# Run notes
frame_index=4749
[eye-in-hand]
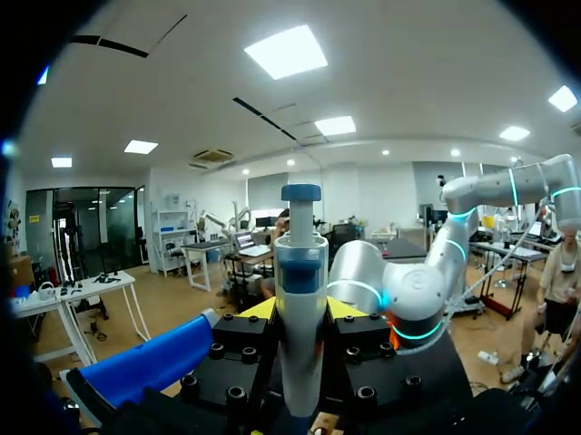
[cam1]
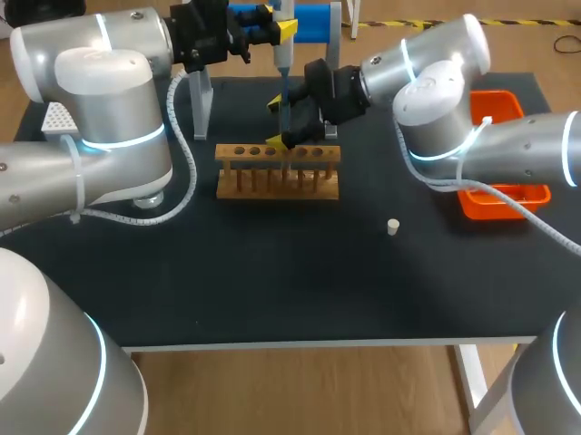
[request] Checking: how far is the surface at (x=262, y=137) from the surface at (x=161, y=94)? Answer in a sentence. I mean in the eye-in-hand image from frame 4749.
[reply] That's roughly 2.11 m.
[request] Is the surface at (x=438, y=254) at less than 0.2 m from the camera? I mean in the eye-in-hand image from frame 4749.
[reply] No
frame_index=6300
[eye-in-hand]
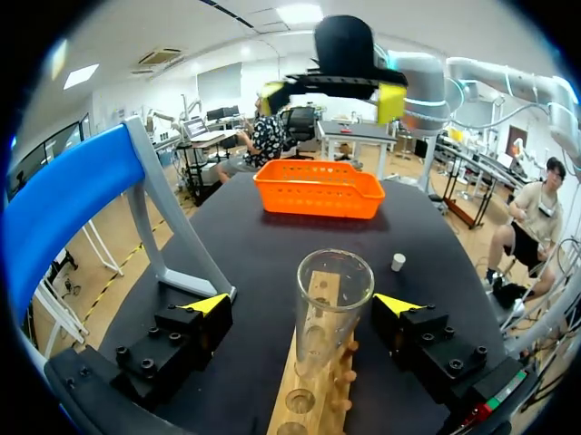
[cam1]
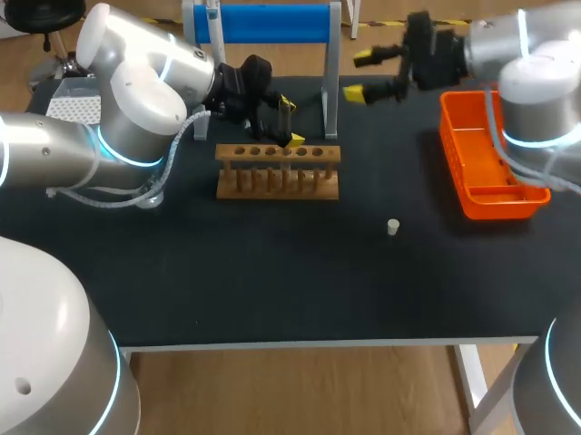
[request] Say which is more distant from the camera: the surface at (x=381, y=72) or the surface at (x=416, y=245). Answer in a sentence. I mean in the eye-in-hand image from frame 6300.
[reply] I think the surface at (x=416, y=245).
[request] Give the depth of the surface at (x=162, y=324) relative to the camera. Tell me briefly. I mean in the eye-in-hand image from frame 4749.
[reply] Depth: 1.65 m.
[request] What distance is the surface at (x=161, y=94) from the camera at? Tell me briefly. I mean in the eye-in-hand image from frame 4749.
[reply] Somewhere near 1.33 m.
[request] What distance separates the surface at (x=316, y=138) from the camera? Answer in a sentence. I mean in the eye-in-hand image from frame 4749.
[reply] It's roughly 3.48 m from the lens.
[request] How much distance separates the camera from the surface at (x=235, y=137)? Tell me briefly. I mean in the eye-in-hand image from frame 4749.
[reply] Around 3.05 m.
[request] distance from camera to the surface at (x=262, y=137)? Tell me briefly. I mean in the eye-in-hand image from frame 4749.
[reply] Maybe 3.24 m.
